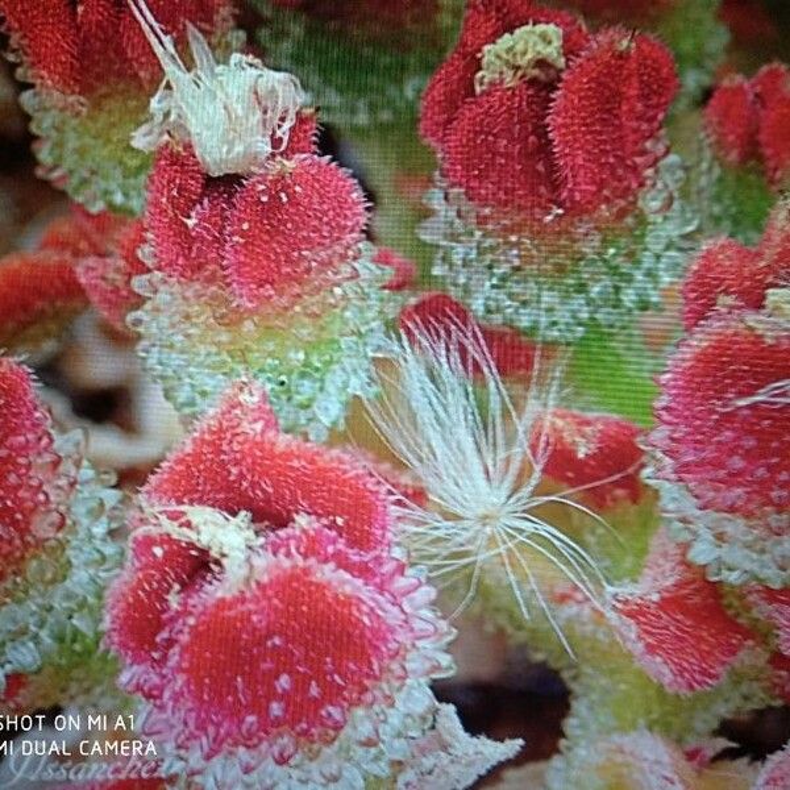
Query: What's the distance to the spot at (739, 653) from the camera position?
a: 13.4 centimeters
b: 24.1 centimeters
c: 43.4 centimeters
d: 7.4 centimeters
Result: d: 7.4 centimeters
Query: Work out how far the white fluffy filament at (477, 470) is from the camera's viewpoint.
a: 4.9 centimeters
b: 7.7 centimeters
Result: b: 7.7 centimeters
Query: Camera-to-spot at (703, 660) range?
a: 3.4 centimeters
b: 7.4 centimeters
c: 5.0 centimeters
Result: b: 7.4 centimeters
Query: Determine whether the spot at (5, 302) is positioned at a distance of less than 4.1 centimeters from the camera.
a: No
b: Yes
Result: a: No
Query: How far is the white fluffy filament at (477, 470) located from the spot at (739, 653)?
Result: 1.5 centimeters
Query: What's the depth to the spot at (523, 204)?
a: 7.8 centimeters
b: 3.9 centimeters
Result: a: 7.8 centimeters
